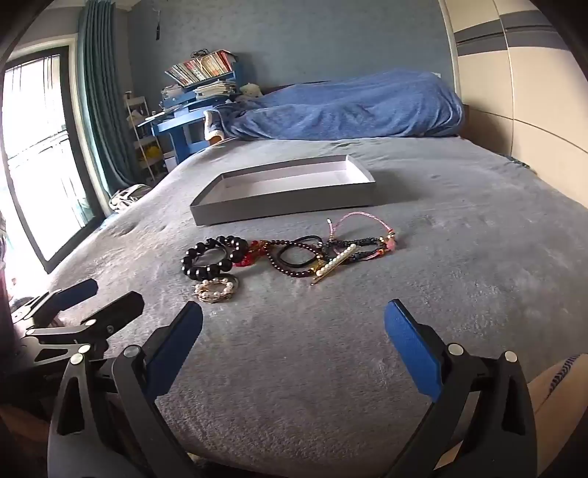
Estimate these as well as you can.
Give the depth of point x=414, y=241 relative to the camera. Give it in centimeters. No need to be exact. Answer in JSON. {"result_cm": 24}
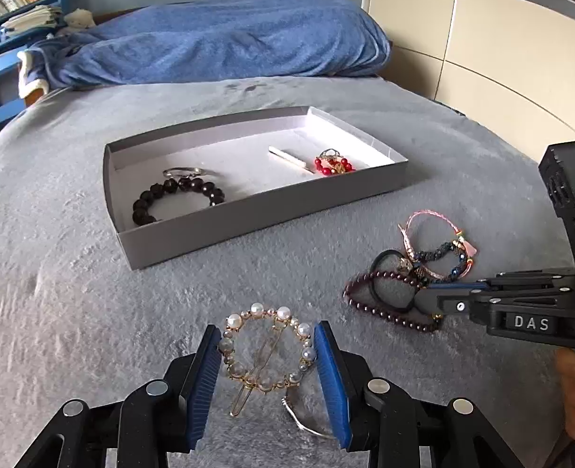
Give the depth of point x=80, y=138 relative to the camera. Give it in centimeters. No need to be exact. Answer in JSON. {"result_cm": 39}
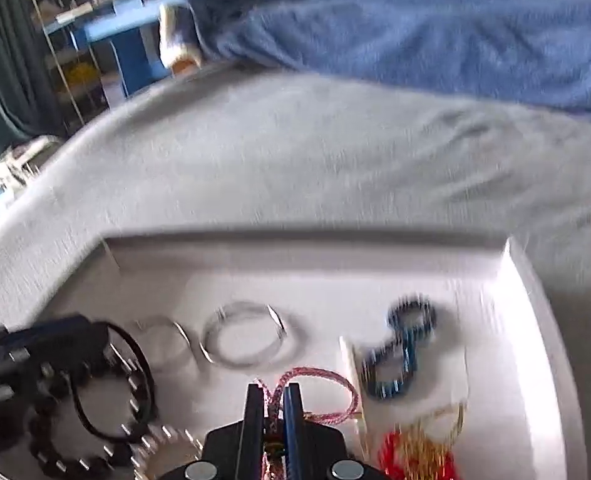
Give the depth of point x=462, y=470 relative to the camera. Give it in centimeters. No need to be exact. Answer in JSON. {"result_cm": 14}
